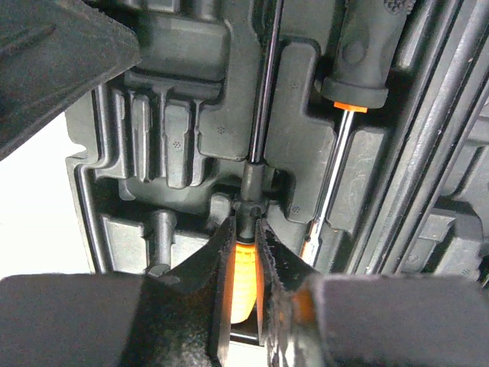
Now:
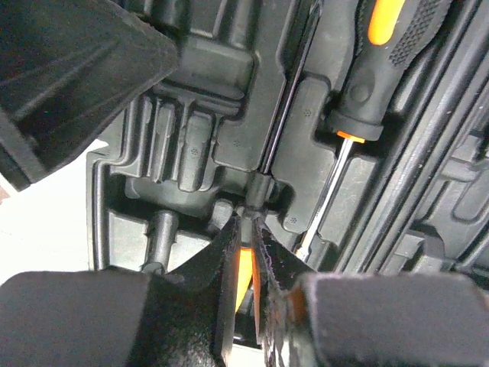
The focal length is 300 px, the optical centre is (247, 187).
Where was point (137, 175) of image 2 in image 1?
[124, 176]
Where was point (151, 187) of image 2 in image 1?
[144, 187]
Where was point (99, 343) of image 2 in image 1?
on the gripper
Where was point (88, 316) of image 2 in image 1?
on the gripper
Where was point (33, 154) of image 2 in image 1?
out of view
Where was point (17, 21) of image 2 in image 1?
out of view
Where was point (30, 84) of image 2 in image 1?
out of view
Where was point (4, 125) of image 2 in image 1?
out of view
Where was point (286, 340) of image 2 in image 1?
on the gripper
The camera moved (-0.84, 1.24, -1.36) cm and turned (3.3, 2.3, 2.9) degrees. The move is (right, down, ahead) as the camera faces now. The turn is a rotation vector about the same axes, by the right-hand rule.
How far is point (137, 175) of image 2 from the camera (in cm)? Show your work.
In image 1: (124, 176)
Lens distortion: small
With the camera's turn undone = (124, 176) rotated by (-3.3, -2.3, -2.9) degrees = (110, 200)
Parallax in x = 110 − 137 = -27 px
Pixels from centre = 110 − 247 = -137 px
Depth = (focal length × move right − pixels from centre × move ahead) / parallax = (300 × (-0.84) − (-137) × (-1.36)) / (-27) = (-252 − 186.32) / (-27) = -438.32 / (-27) = 16.2 cm
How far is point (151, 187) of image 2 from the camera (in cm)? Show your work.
In image 1: (144, 187)
Lens distortion: small
With the camera's turn undone = (144, 187) rotated by (-3.3, -2.3, -2.9) degrees = (131, 210)
Parallax in y = 210 − 187 = 23 px
Pixels from centre = 210 − 187 = 23 px
Depth = (focal length × move down − pixels from centre × move ahead) / parallax = (300 × 1.24 − 23 × (-1.36)) / 23 = (372 − (-31.28)) / 23 = 403.28 / 23 = 17.5 cm
